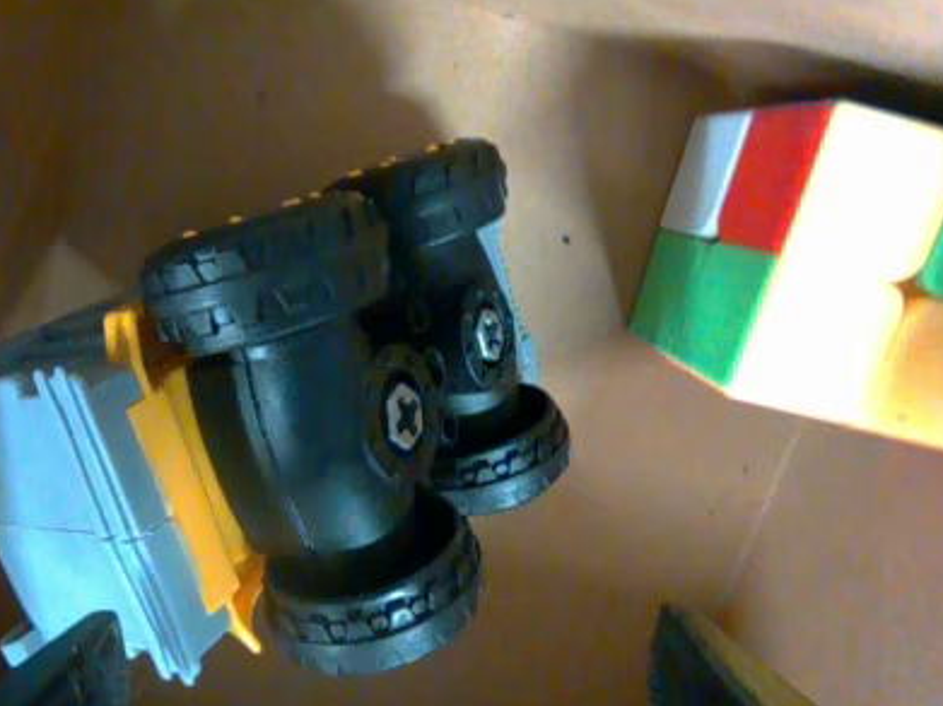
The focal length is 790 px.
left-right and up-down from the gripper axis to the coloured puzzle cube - Right by 8.2 centimetres, up by 3.8 centimetres.
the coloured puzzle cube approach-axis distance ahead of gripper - 5.3 centimetres.
